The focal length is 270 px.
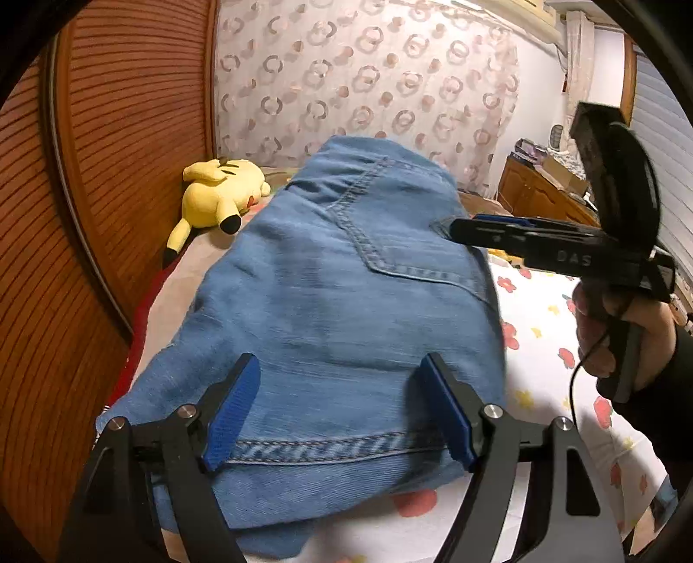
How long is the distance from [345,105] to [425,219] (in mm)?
1815

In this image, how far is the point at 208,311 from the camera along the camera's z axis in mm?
117

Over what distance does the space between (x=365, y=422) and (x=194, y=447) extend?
0.211ft

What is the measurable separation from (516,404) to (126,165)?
2.692 ft

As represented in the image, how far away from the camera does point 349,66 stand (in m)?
1.306

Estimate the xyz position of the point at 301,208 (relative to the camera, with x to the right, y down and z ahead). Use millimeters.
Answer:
(-26, -58, 174)

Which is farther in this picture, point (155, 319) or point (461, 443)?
point (155, 319)

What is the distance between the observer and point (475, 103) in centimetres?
142.9

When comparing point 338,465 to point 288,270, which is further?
point 288,270

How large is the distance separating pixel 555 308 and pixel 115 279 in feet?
2.787

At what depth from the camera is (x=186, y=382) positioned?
0.095 metres

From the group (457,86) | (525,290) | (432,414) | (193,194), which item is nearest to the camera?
(432,414)

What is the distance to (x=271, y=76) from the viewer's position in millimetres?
1310

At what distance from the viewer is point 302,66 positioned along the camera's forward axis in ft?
4.218

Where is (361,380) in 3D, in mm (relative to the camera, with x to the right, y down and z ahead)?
(9, 36, 112)

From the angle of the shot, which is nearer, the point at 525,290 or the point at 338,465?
the point at 338,465

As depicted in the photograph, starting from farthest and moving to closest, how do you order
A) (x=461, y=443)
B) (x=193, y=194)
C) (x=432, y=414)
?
1. (x=193, y=194)
2. (x=432, y=414)
3. (x=461, y=443)

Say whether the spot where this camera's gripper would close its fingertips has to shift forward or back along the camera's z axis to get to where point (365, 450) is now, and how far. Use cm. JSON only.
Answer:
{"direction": "back", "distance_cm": 4.1}

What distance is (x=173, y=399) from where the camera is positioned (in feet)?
0.291

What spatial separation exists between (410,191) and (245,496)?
206 millimetres

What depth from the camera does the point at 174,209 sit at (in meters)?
0.703

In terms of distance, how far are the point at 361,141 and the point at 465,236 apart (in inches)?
5.46

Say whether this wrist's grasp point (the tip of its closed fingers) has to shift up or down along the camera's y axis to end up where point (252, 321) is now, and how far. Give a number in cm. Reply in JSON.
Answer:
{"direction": "up", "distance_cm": 2.2}

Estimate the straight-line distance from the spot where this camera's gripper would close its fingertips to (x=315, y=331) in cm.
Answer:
2.2

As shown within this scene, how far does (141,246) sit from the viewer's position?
0.561 m

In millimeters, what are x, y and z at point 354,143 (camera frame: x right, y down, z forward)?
(14, -141, 222)

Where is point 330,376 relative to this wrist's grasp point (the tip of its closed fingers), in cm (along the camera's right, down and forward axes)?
(-0.4, 0.0, -1.8)
